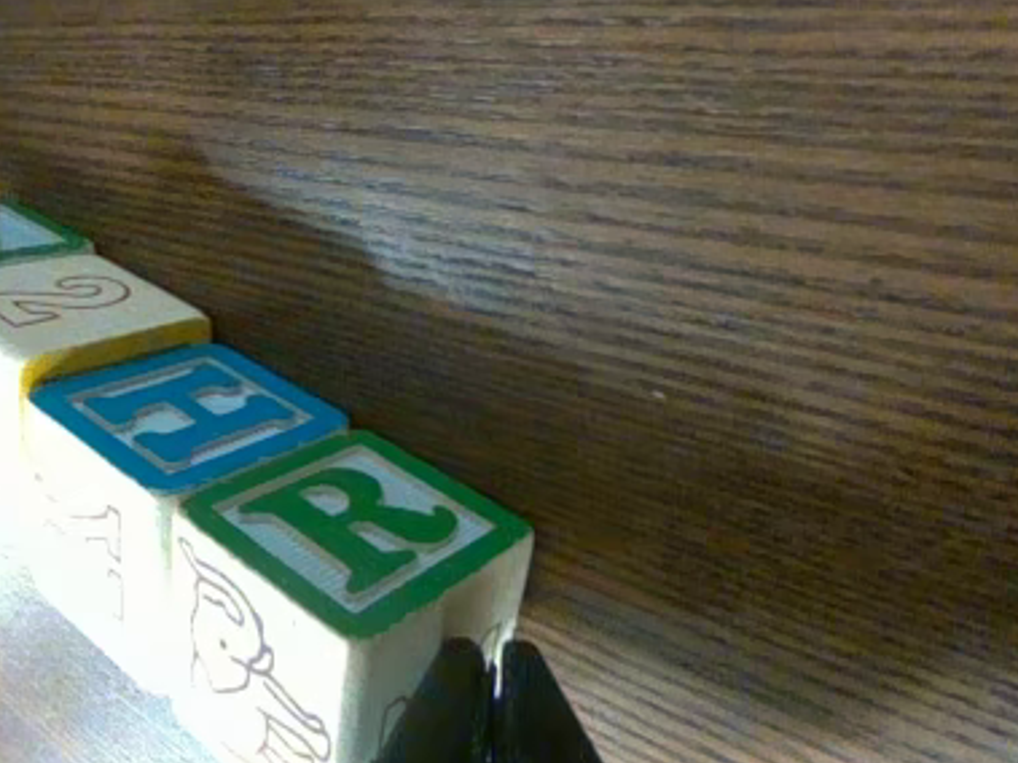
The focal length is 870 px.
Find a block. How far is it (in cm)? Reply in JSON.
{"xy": [350, 562], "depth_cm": 9.1}
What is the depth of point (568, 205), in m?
0.093
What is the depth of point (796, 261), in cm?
8.0
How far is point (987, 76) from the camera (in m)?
0.068
